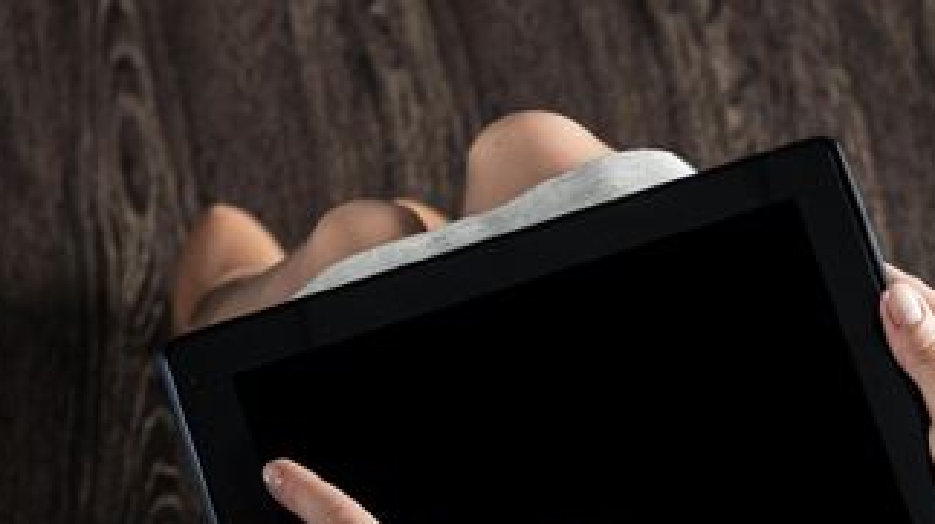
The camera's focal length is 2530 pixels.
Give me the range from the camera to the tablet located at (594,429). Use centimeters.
The camera is 91.0 cm from the tablet located at (594,429).
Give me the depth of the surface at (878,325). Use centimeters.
Somewhere near 91.8 cm.
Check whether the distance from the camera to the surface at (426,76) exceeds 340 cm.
Nope
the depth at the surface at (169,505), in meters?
Roughly 1.282 m.
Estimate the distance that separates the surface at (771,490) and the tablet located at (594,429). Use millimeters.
Looks like 67 mm.
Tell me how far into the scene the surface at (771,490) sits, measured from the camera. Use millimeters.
The surface at (771,490) sits about 907 mm away.
